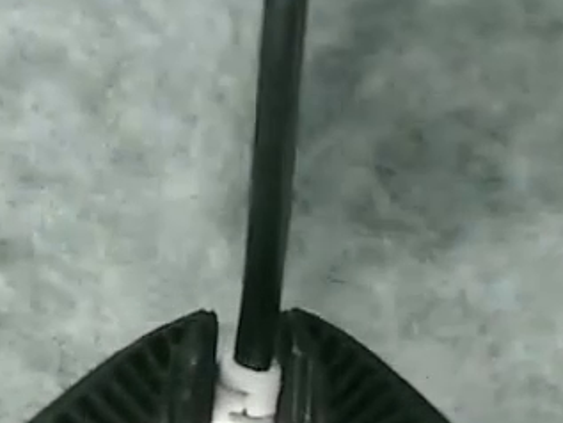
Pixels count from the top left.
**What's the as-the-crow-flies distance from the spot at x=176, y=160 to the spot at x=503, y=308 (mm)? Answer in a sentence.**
The distance separating the spot at x=176, y=160 and the spot at x=503, y=308 is roughly 62 mm.

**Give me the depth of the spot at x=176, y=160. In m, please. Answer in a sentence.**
From where the picture was taken, the spot at x=176, y=160 is about 0.128 m away.

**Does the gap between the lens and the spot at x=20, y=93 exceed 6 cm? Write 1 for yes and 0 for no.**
1

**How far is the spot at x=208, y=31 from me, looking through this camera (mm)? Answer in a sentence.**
From the lens, the spot at x=208, y=31 is about 118 mm away.

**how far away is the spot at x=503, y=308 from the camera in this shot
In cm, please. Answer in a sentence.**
Seen from the camera, the spot at x=503, y=308 lies at a depth of 14.1 cm.

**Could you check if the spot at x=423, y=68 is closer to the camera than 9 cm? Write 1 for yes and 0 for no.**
0

